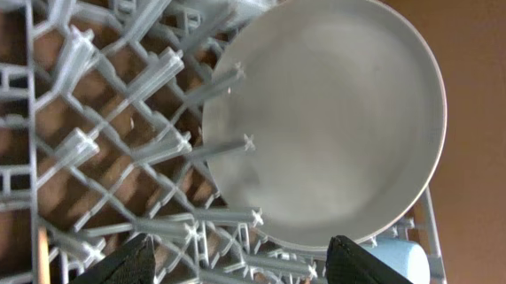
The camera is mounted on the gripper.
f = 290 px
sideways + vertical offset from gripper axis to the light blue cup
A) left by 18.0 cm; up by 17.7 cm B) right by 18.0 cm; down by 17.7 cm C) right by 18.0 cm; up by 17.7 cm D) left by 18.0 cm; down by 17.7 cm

B

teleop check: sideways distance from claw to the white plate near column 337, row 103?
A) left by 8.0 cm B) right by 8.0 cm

B

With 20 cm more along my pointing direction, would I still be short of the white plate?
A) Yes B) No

B

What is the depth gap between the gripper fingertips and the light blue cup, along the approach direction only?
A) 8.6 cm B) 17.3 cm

B

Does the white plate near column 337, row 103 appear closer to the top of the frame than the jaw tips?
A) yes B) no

A

